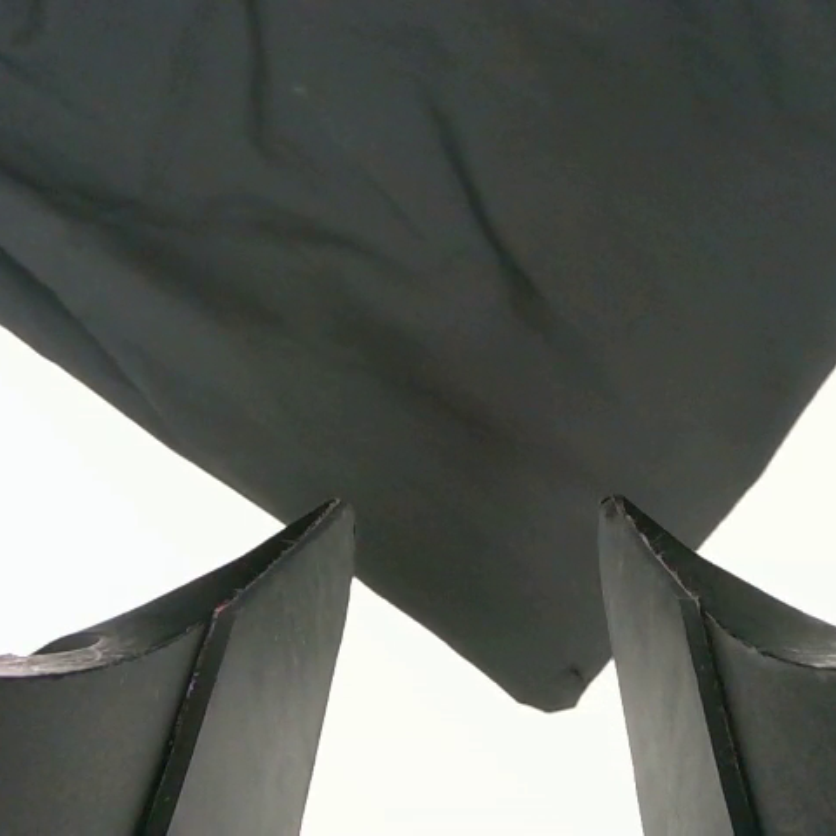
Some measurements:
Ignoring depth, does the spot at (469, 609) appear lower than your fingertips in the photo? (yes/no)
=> yes
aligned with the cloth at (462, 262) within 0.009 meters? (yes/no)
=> no
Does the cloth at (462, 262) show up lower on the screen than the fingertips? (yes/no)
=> no
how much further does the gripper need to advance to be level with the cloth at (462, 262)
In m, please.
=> 0.113
